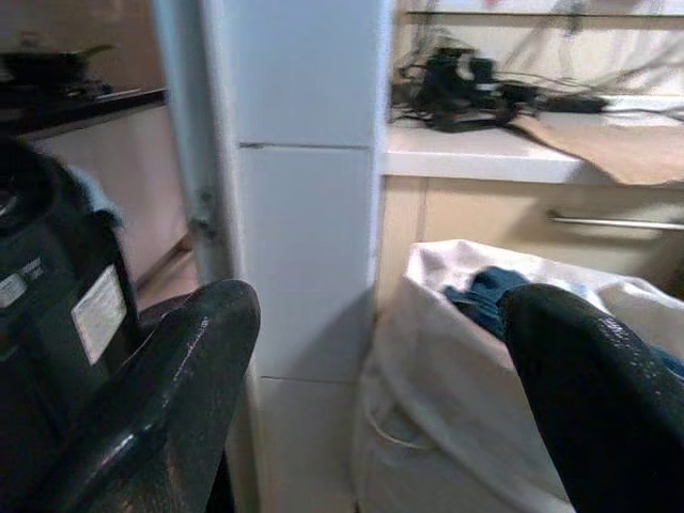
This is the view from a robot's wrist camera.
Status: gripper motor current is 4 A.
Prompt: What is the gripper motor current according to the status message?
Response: The gripper motor current is 4 A.

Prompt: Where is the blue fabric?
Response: In the white cloth bag

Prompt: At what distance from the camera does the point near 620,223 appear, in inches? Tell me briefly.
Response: Around 24.4 in.

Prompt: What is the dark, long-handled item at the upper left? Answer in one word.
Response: Pan

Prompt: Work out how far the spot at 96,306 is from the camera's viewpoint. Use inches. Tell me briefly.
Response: Somewhere near 12.4 in.

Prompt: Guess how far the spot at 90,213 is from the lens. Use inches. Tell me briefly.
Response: Looks like 12.6 in.

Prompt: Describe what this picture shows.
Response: Two black gripper fingers point into a room with a white cloth bag holding blue fabric, a white tiled wall edge, a counter with tangled black cables, and a pan in the background on the left.

